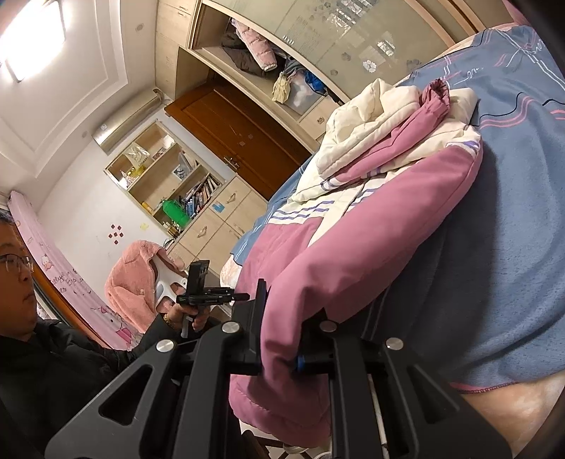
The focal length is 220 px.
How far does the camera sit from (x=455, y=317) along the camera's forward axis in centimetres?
11.3

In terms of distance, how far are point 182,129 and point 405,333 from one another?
2631 mm

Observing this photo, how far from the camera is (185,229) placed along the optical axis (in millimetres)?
1738

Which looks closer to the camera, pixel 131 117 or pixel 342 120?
pixel 342 120

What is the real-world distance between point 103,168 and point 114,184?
26.5cm

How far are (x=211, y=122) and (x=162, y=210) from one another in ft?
3.662

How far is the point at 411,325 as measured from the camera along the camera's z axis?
144 millimetres

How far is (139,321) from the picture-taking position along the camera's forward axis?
1.143m

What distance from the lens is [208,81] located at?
86.45 inches

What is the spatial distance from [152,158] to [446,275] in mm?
2597

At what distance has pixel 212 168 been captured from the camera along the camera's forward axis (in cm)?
221.2

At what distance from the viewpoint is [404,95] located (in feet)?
0.865

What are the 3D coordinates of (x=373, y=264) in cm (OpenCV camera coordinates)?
(4.3, 1.6, 9.2)

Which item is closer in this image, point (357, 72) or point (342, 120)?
point (342, 120)

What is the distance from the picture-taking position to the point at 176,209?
189.3 cm

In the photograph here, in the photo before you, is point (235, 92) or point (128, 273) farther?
point (235, 92)

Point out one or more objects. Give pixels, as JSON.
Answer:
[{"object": "person", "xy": [21, 282]}]

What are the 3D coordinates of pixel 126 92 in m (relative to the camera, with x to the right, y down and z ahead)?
(-1.778, -1.614, 1.670)
